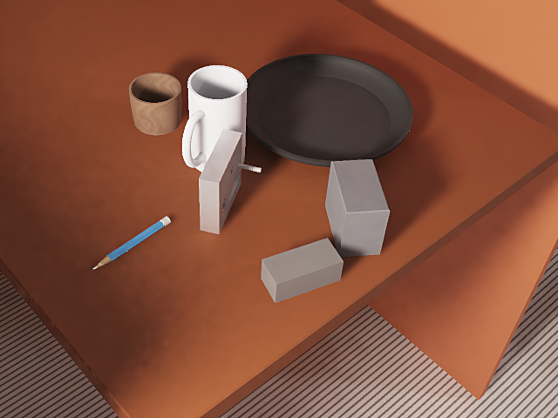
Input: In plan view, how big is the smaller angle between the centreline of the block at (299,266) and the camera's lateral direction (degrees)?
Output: 25
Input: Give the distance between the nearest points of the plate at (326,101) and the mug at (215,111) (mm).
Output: 11
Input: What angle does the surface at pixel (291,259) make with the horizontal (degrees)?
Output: 0
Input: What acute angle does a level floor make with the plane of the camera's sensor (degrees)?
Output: 44
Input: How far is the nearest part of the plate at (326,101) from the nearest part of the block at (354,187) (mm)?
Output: 43
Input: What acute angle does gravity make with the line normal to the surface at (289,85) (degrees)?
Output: 1
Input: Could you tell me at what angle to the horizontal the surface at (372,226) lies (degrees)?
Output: 90
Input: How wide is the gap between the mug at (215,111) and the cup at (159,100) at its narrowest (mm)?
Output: 40
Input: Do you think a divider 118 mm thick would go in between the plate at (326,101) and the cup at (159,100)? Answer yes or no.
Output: no
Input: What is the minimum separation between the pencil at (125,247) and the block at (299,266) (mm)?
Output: 128
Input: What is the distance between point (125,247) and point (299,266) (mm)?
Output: 194
